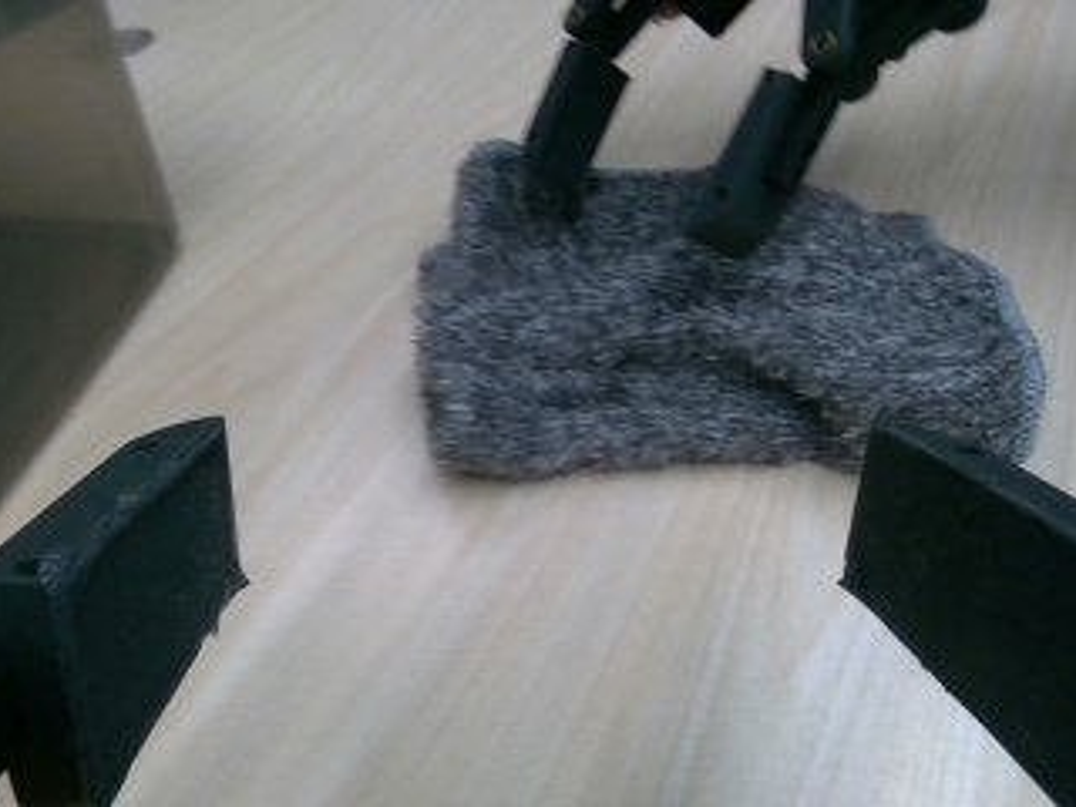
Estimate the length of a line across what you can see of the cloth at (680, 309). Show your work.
True size ≈ 15.9 cm
Endpoints: (418, 309), (1020, 309)
Size in the image = 1020 − 418 = 602 px
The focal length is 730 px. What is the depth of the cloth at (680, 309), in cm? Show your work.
Distance = focal length × true size / size in the image = 730 × 15.9 / 602 = 19.3 cm
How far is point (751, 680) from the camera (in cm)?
16.5
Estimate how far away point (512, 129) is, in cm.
33.1
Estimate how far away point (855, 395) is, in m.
0.181
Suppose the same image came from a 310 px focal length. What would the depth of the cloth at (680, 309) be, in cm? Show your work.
Distance = focal length × true size / size in the image = 310 × 15.9 / 602 = 8.2 cm
